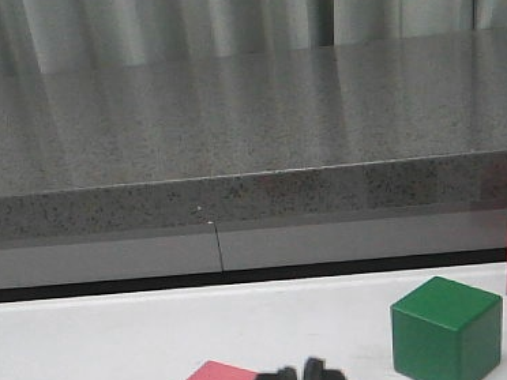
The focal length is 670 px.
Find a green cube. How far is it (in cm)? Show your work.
Position in the image: (447, 324)
Edges: (392, 319), (499, 352)
Span in pixels = sqrt((499 - 392)^2 + (352 - 319)^2) = 112 px
Actual span: about 7.0 cm
Distance from the camera = focal length * actual span / span in pixels = 670 * 7.0 / 112 = 41.9 cm
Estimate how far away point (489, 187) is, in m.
0.519
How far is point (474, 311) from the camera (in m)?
0.394
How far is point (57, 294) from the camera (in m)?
0.579
